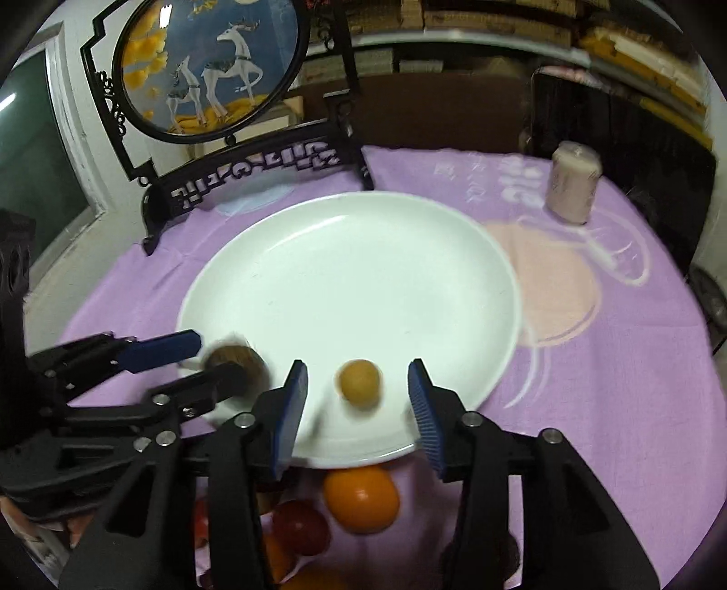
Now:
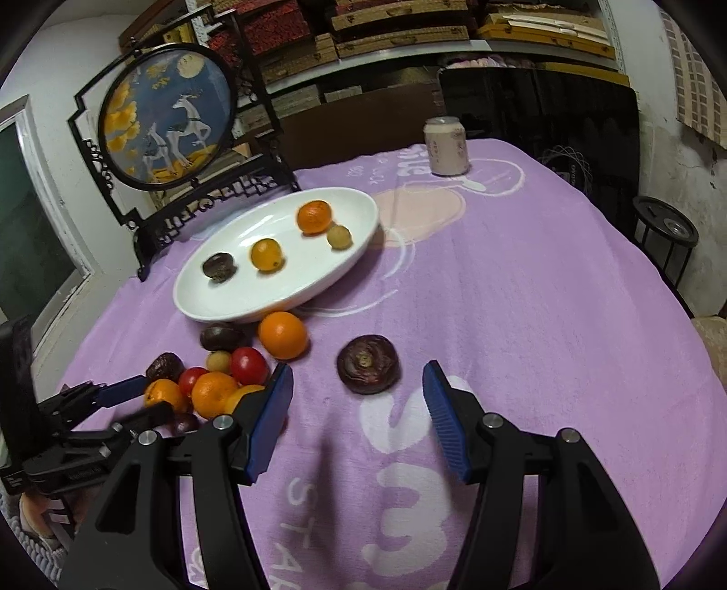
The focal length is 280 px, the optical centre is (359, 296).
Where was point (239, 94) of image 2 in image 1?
[311, 37]
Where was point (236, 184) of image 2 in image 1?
[286, 152]
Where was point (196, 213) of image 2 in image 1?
[227, 180]
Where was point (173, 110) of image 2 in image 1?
[216, 42]
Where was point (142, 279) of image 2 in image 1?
[148, 252]
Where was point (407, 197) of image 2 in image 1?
[526, 246]
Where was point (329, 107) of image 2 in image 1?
[403, 78]
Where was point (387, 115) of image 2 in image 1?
[467, 102]
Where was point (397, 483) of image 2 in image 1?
out of view
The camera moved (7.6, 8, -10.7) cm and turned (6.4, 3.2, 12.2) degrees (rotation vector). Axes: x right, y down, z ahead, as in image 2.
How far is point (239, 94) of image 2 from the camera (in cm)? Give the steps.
In image 1: (311, 37)
Lens distortion: too large to triangulate
Depth by eye ≈ 38.3 cm
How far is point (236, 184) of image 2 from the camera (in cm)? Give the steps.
In image 1: (286, 152)
Lens distortion: too large to triangulate
Depth by eye ≈ 49.7 cm
